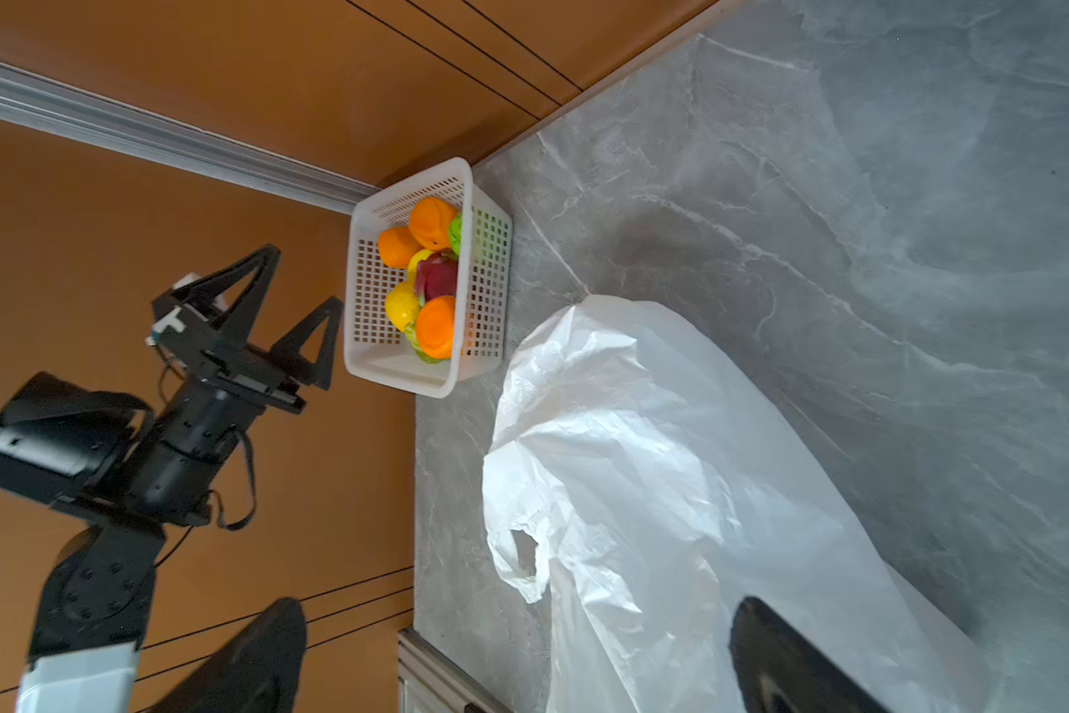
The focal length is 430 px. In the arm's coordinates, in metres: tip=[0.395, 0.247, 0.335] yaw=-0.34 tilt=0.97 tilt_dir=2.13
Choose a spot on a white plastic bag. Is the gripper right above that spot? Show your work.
White plastic bag: pixel (673, 498)
Where the gripper would land: (781, 502)
Offset right in the image: about -0.047 m
Offset up in the image: about -0.003 m
Image right, in the arm's axes = (cos(yaw), sin(yaw)) = (cos(-0.34), sin(-0.34)) = (0.943, -0.333)
Image up, in the arm's axes = (-sin(yaw), cos(yaw)) = (0.333, 0.943)
Move = offset right * image right + offset up * image up = -0.047 * (0.943, -0.333) + (-0.003) * (0.333, 0.943) = (-0.045, 0.013) m
New position = tip + move = (0.395, 0.247) + (-0.045, 0.013) = (0.350, 0.260) m
Length of the move = sqrt((-0.045)^2 + 0.013^2) = 0.047 m
Lined up (within 0.02 m)? 0.047 >= 0.02, so no
